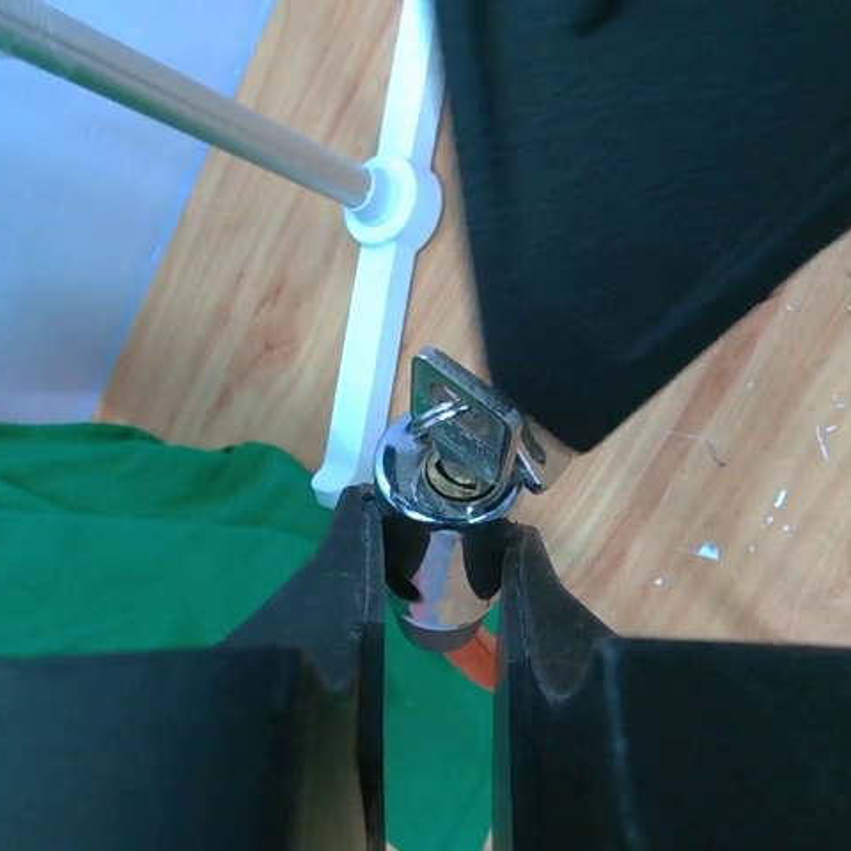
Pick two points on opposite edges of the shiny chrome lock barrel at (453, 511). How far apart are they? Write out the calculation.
True span ≈ 2.3 cm
Edge pixels: (375, 469), (508, 540)
Span in the image = √((508 - 375)² + (540 - 469)²) = 151 px
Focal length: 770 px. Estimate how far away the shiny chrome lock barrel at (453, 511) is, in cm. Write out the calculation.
Distance from the camera = focal length · true span / span in the image = 770 · 2.3 / 151 = 11.7 cm
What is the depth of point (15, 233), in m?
0.531
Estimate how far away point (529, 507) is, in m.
0.418
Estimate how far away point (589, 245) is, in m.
0.061
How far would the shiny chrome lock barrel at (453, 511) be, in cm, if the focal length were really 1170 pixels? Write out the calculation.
Distance from the camera = focal length · true span / span in the image = 1170 · 2.3 / 151 = 17.8 cm
